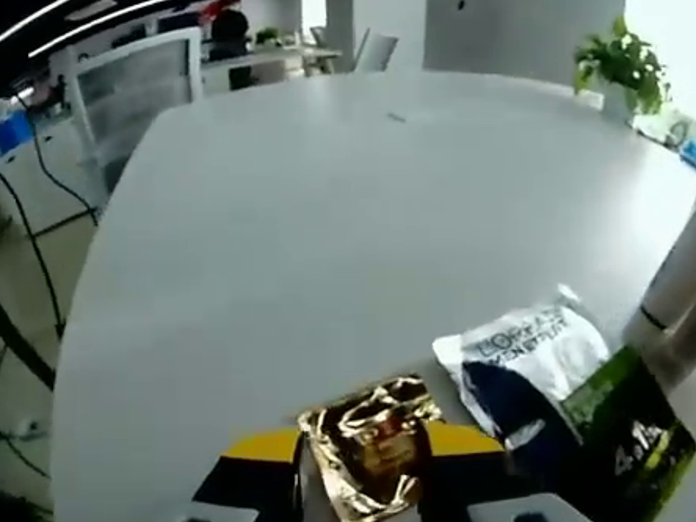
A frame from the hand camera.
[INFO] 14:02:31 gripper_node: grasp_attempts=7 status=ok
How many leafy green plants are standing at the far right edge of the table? There is one leafy green plant there.
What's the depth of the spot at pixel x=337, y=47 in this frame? 100.7 inches
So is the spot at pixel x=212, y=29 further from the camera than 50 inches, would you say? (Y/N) Y
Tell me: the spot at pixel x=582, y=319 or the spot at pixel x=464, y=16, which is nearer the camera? the spot at pixel x=582, y=319
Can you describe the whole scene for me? You are over a big, mostly empty pale table in an office, with a shiny gold packet at your gripper and white, dark blue and green packaging to the right of it. A green plant stands at the far right, and a light-framed chair is on the left. Further back are desks and more office furniture, and dark cables hang down on the left side.
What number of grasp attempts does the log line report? 7 grasp attempts
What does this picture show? It shows a large pale table in an office, with a few shiny packets near your gripper and a plant towards the far right.
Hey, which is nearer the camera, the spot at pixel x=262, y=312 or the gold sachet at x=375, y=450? the gold sachet at x=375, y=450
